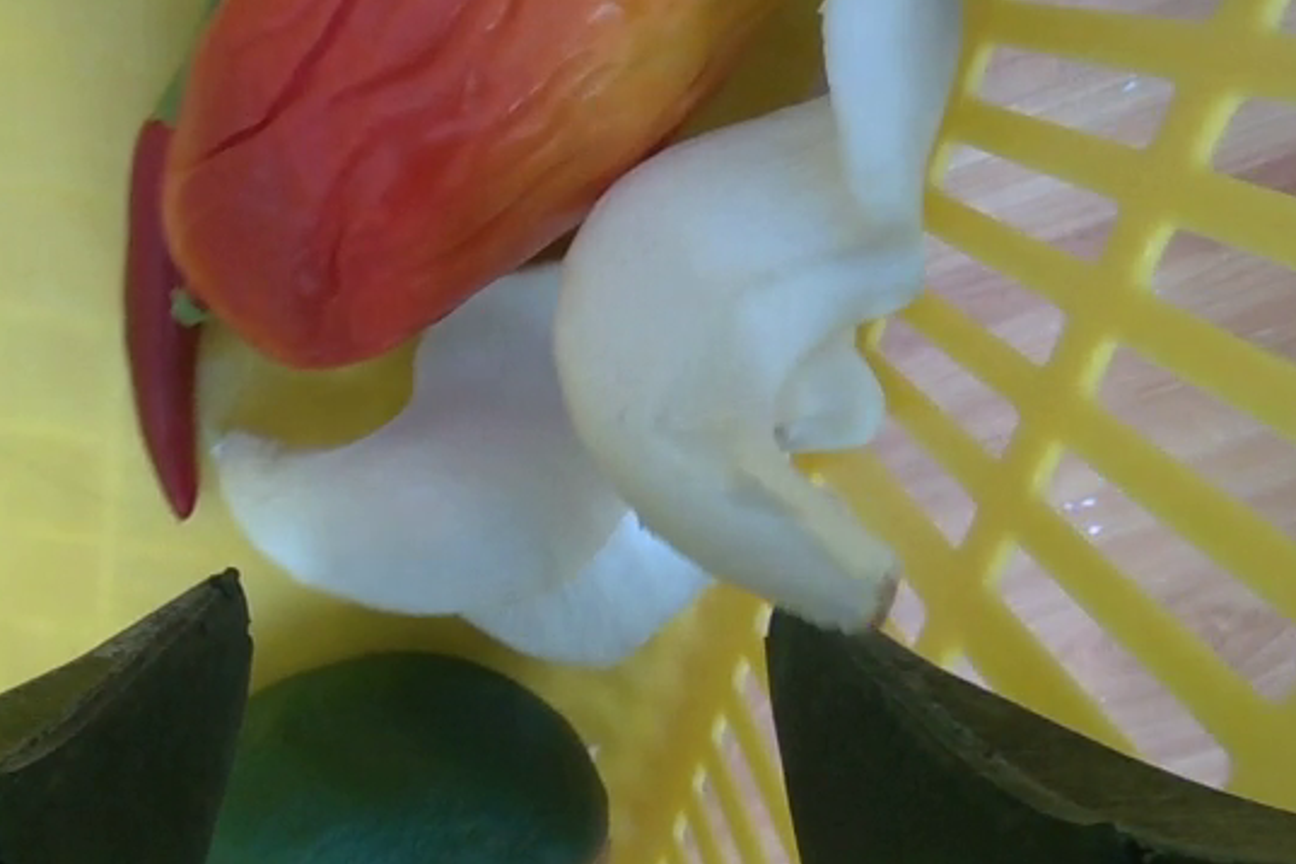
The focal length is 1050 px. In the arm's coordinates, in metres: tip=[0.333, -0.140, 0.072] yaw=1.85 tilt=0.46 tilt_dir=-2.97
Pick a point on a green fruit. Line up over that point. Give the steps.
Green fruit: at (411, 824)
Going straight down, the gripper lands at: (503, 533)
Offset right in the image ≈ -0.017 m
Offset up in the image ≈ -0.050 m
Image right, in the arm's axes = (cos(yaw), sin(yaw)) = (cos(1.85), sin(1.85)) = (-0.276, 0.961)
Image up, in the arm's axes = (-sin(yaw), cos(yaw)) = (-0.961, -0.276)
Move = offset right · image right + offset up · image up = -0.017 · (-0.276, 0.961) + (-0.050) · (-0.961, -0.276) = (0.053, -0.003) m
Target = tip + move = (0.333, -0.140) + (0.053, -0.003) = (0.386, -0.143) m
Distance to move = √(0.053² + (-0.003)²) = 0.053 m
Lined up before the move (within 0.02 m)? 0.053 ≥ 0.02, so no
